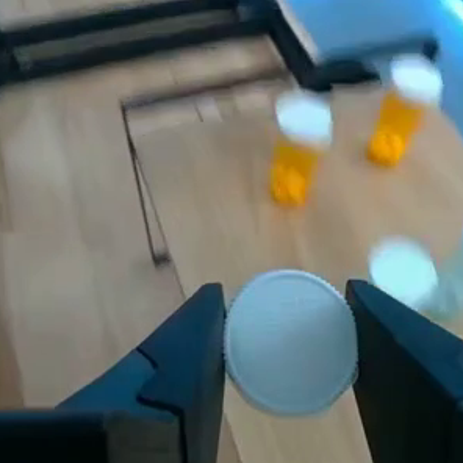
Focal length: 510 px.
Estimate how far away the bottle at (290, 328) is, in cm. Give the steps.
Real size ~ 2.6 cm
Opposite edges: (290, 269), (290, 415)
Apparent size = 415 - 269 = 146 px
Distance = focal length * real size / apparent size = 510 * 2.6 / 146 = 9.1 cm
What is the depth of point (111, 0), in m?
0.584
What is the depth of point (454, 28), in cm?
197.3
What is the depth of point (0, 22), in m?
0.549
